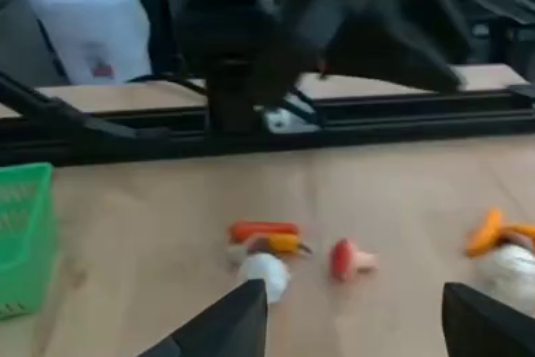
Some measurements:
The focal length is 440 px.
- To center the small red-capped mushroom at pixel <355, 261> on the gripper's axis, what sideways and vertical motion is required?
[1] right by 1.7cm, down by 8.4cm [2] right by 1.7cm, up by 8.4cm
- 1
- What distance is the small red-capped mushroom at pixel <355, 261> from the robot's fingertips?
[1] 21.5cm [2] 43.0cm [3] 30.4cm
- 1
